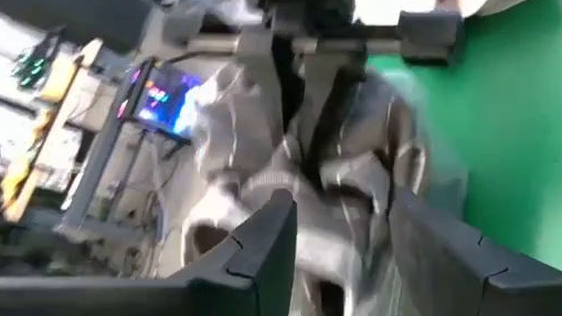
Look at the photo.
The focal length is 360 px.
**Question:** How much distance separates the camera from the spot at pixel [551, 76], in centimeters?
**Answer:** 31.5 cm

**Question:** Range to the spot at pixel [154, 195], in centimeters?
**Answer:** 306.7 cm

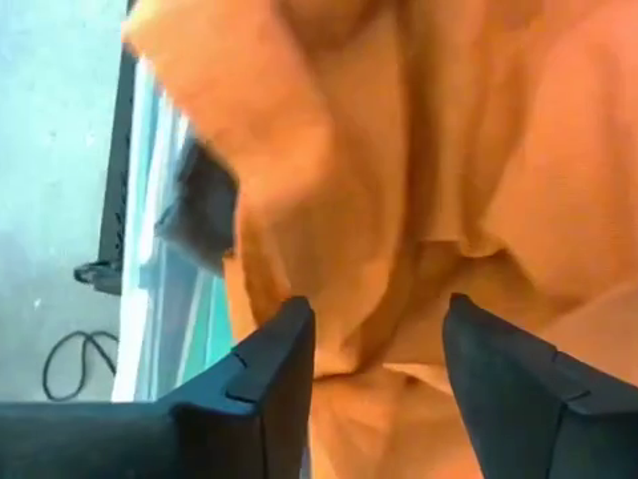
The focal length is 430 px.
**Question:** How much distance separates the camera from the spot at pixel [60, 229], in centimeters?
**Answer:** 122.3 cm

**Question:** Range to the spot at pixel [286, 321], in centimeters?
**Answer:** 8.9 cm

